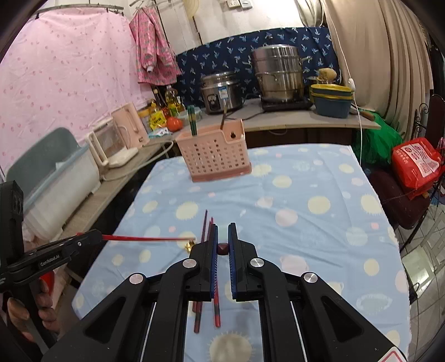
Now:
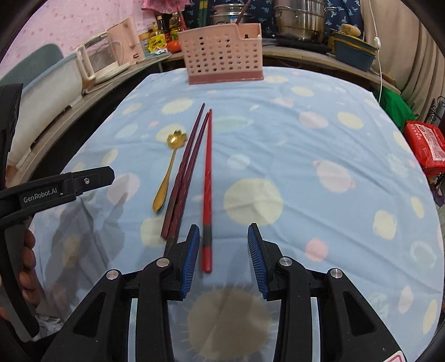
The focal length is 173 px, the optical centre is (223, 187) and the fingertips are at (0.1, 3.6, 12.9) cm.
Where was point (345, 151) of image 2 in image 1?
[307, 242]
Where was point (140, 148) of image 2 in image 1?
[167, 251]
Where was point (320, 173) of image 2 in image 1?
[283, 266]
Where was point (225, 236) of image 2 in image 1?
[227, 308]
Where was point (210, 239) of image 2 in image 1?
[218, 311]
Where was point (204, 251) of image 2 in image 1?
[215, 316]
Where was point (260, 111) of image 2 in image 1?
[247, 216]
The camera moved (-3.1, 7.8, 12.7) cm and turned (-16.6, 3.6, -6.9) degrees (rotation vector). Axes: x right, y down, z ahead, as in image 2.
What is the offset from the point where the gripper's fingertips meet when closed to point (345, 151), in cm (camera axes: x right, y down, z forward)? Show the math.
Match in image 1: (307, 242)
Lens distortion: too large to triangulate
Estimated depth ≈ 17.7 cm
Right of the camera ≈ 15.6 cm
Down from the camera ≈ -4.5 cm
From the fingertips = (right, down, depth) − fingertips = (15.6, -4.5, 17.7) − (0.1, 3.6, 12.9) = (15.5, -8.1, 4.8) cm
Between the fingers? no
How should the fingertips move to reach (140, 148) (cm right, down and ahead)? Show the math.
Match in image 1: (167, 251)
Lens distortion: too large to triangulate
Estimated depth ≈ 22.8 cm
Right of the camera ≈ -12.3 cm
Down from the camera ≈ -5.7 cm
From the fingertips = (right, down, depth) − fingertips = (-12.3, -5.7, 22.8) − (0.1, 3.6, 12.9) = (-12.4, -9.3, 9.9) cm
Between the fingers? no
